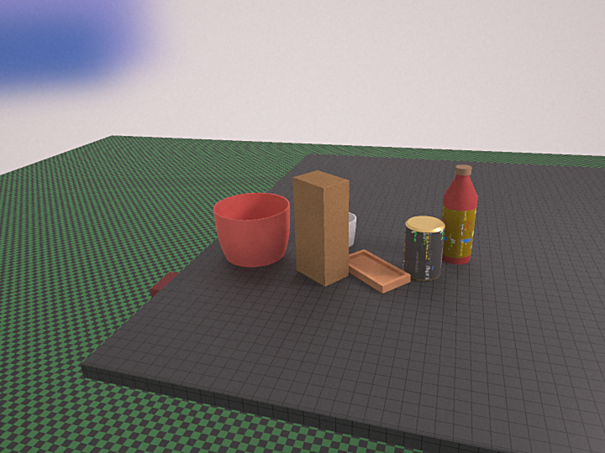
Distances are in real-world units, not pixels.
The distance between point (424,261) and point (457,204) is 5 inches.
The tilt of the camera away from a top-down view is 66 degrees.
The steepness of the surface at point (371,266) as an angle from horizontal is 0 degrees.
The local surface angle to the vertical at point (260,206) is 2 degrees.
